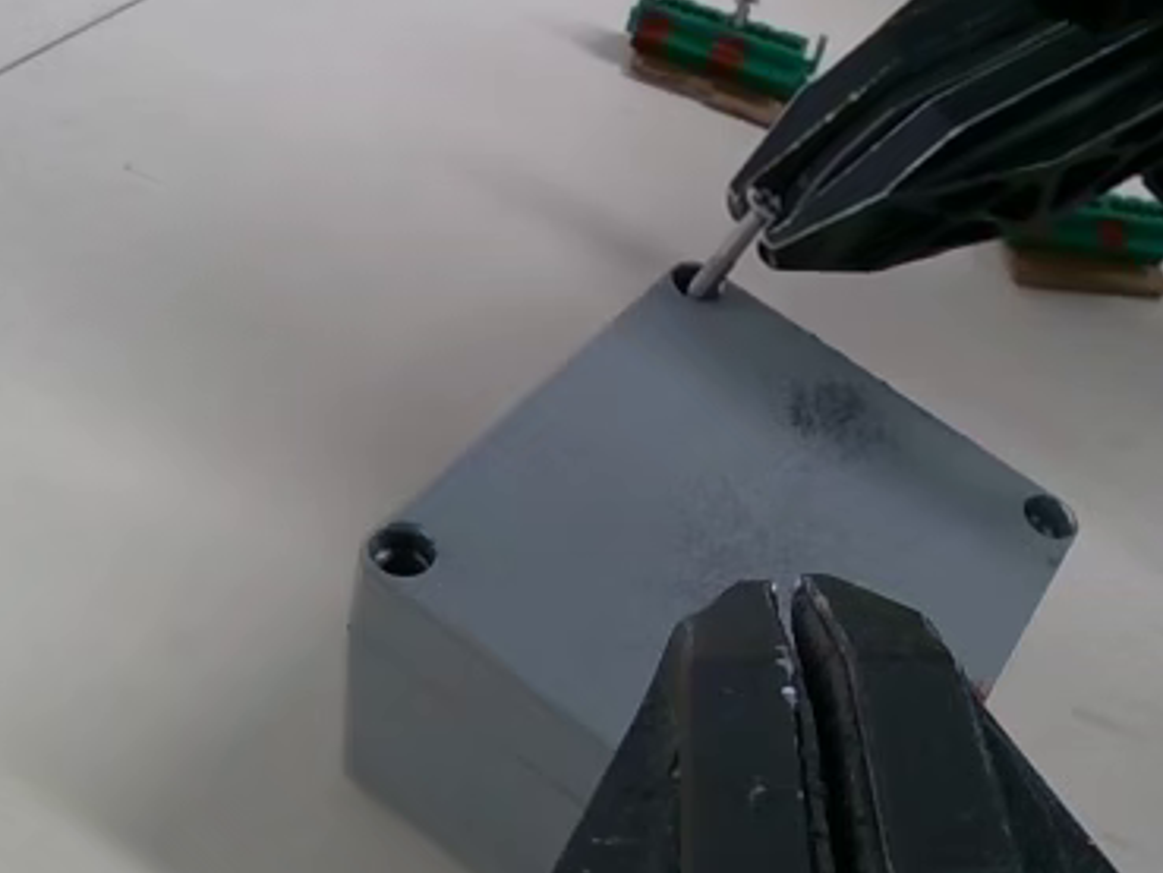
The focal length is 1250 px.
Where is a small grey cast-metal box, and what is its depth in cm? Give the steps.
Pixel: (707, 445)
Edge pixels: (431, 834), (908, 403)
Size in pixels = sqrt((908 - 431)^2 + (834 - 403)^2) = 643 px
Physical size: about 9.5 cm
Distance from the camera = focal length * physical size / size in pixels = 1250 * 9.5 / 643 = 18.5 cm
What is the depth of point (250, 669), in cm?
19.4
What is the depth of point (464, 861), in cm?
18.4
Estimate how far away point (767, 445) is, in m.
0.178
